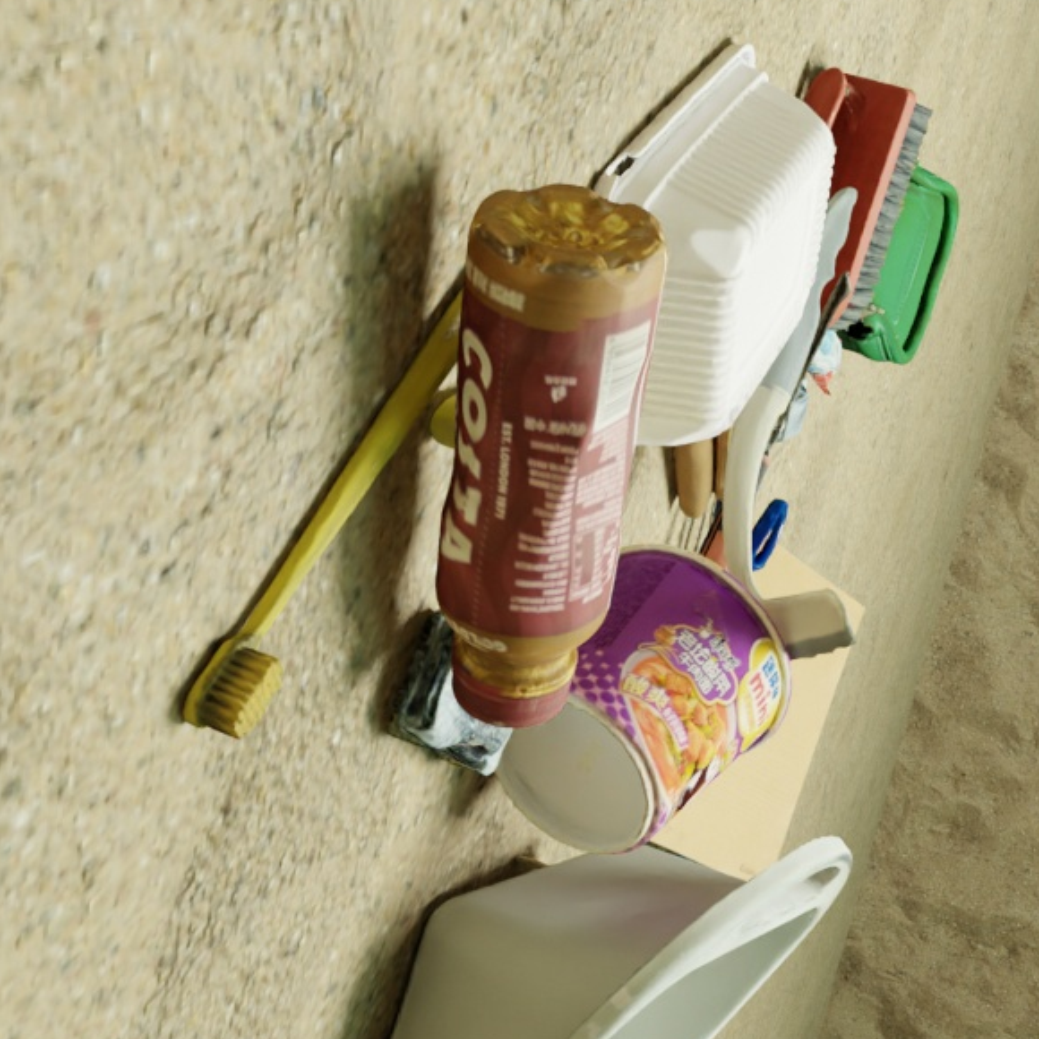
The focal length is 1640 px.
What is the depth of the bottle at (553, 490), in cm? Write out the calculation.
Opposite edges: (581, 185), (512, 729)
True size ≈ 17.0 cm
Size in pixels = √((581 − 512)² + (729 − 185)²) = 548 px
Distance = focal length × true size / size in pixels = 1640 × 17.0 / 548 = 50.9 cm
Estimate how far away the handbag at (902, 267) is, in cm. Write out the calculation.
Opposite edges: (952, 184), (872, 360)
True size ≈ 12.6 cm
Size in pixels = √((952 − 872)² + (360 − 184)²) = 193 px
Distance = focal length × true size / size in pixels = 1640 × 12.6 / 193 = 107.1 cm
